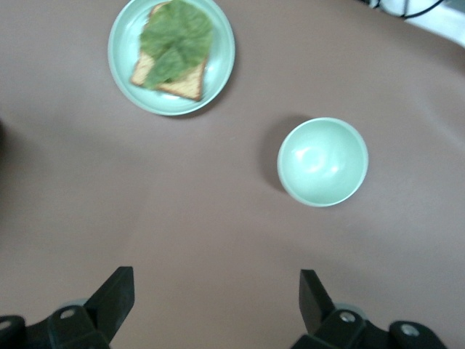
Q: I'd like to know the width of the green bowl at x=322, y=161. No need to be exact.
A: Probably around 14 cm.
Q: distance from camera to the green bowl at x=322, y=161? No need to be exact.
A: Estimated at 47 cm.
